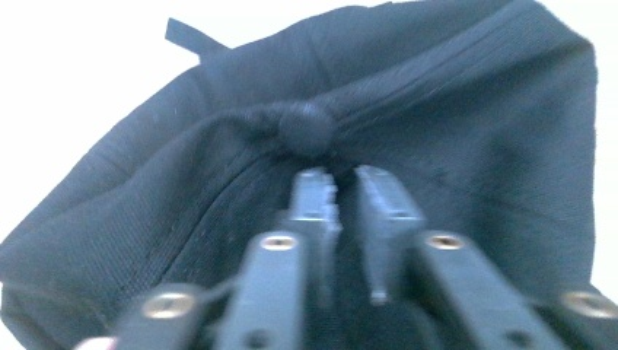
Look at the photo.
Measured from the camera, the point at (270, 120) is 11.6 cm away.
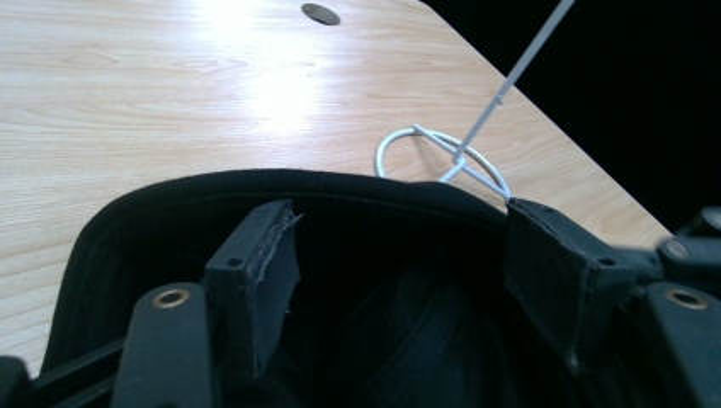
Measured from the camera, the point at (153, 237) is 10.8 cm away.
